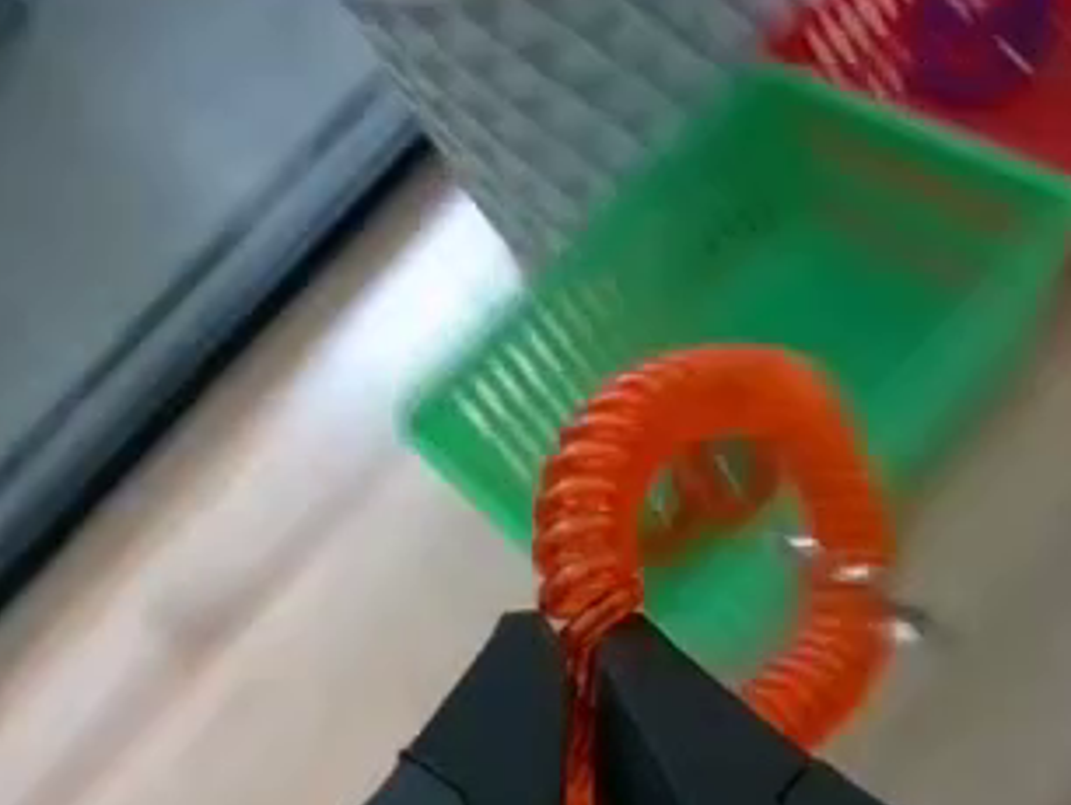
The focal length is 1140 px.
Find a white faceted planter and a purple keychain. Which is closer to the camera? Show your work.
White faceted planter: pixel (558, 47), depth ≈ 31.5 cm
Purple keychain: pixel (978, 50), depth ≈ 35.8 cm
Depths: 31.5 < 35.8
Closer to the camera: white faceted planter
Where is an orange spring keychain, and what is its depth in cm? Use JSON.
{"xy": [712, 397], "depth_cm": 12.1}
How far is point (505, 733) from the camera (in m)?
0.078
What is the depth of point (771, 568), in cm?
28.8
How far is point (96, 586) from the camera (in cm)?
43.2
